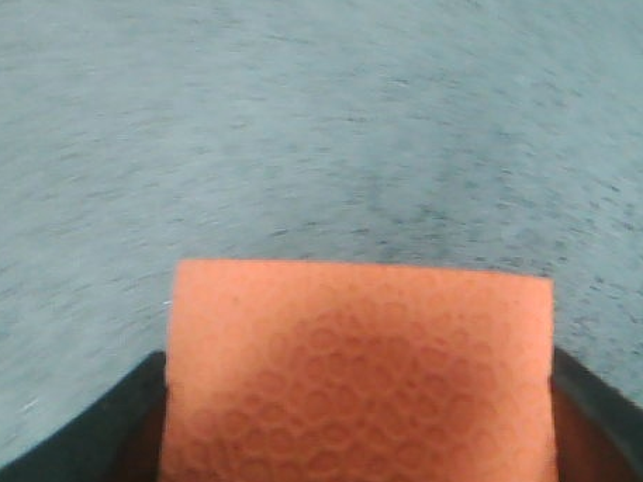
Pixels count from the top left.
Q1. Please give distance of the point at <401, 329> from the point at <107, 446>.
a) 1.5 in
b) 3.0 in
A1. a) 1.5 in

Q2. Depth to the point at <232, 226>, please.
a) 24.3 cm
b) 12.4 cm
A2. a) 24.3 cm

